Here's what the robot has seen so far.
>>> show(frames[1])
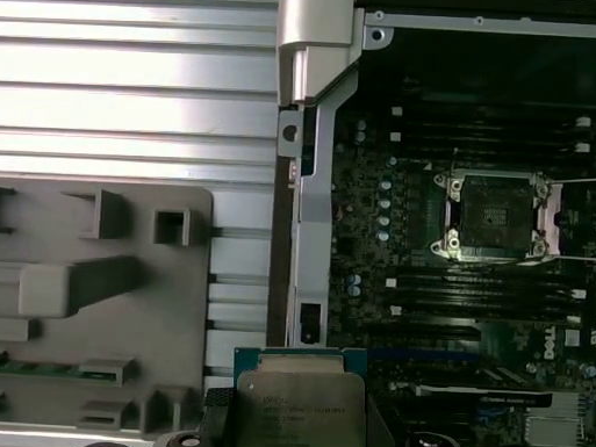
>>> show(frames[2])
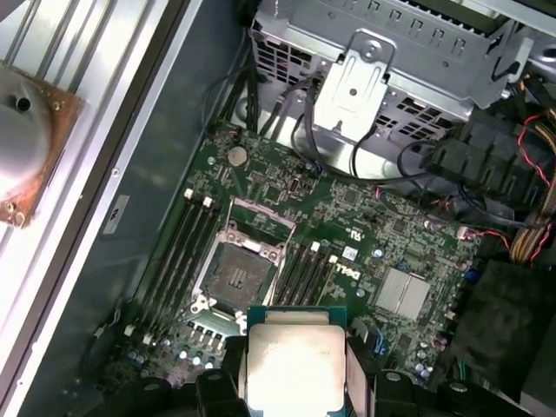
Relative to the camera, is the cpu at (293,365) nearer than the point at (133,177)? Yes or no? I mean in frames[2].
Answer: Yes
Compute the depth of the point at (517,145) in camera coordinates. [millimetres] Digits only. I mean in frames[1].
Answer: 383
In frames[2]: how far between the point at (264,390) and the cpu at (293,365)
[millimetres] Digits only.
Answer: 17
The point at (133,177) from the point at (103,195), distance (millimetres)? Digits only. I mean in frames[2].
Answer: 30
